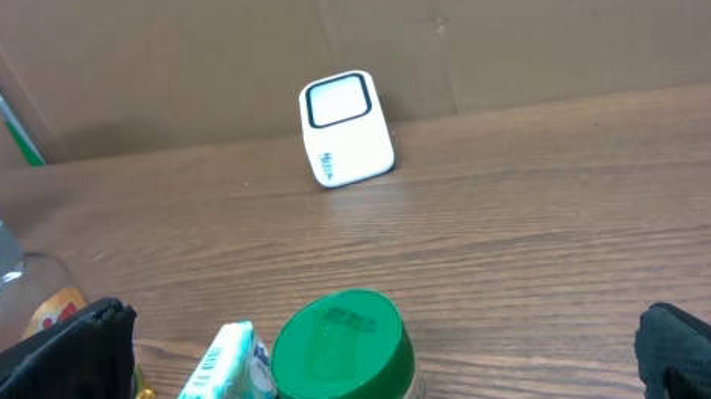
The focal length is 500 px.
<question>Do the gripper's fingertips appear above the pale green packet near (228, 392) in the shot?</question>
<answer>yes</answer>
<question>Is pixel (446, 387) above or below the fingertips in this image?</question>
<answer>below</answer>
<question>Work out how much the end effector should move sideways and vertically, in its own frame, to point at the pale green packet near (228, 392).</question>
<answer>9.4 cm left / 16.8 cm down</answer>
